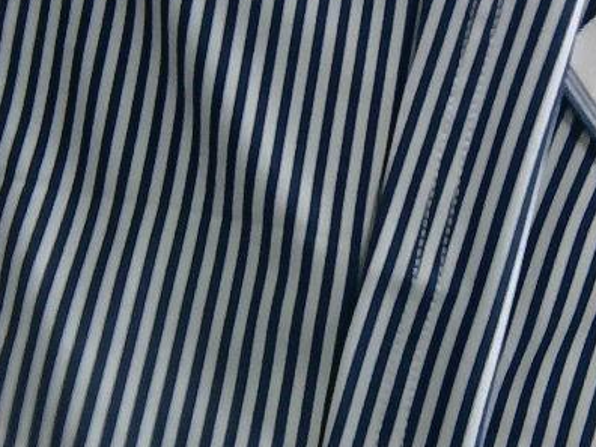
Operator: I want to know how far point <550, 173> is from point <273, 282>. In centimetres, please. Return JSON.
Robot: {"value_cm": 8}
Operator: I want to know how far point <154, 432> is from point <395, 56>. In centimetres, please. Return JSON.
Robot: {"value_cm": 12}
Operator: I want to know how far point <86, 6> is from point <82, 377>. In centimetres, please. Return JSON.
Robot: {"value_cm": 10}
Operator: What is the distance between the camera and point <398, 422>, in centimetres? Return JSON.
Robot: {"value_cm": 19}
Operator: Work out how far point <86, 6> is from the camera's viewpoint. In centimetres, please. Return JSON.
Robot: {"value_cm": 20}
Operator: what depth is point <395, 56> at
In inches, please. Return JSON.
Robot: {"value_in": 8}
